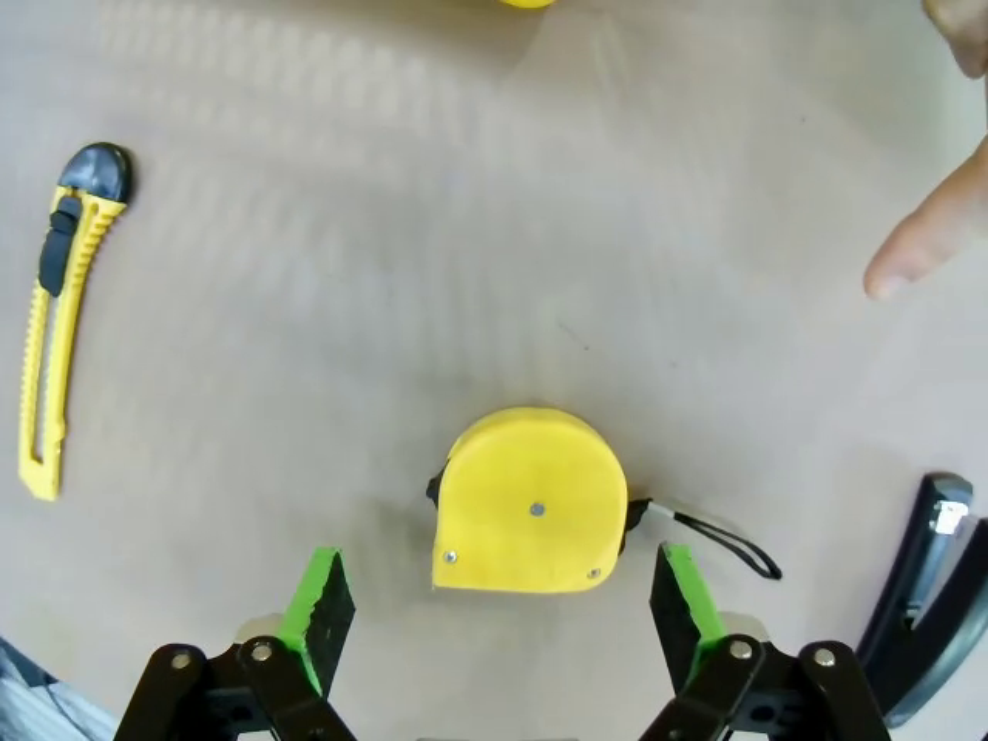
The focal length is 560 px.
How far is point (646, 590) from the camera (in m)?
0.193
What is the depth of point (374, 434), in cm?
18.1
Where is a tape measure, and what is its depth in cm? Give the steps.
Pixel: (528, 500)
Edge pixels: (439, 495), (627, 504)
Apparent span = √((627 - 439)² + (504 - 495)²) = 188 px
Actual span ≈ 5.7 cm
Distance = focal length · actual span / apparent span = 560 · 5.7 / 188 = 17.0 cm
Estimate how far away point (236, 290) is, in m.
0.173
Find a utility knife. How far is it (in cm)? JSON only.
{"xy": [62, 309], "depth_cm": 16.3}
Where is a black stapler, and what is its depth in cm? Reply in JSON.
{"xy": [927, 593], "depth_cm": 18.0}
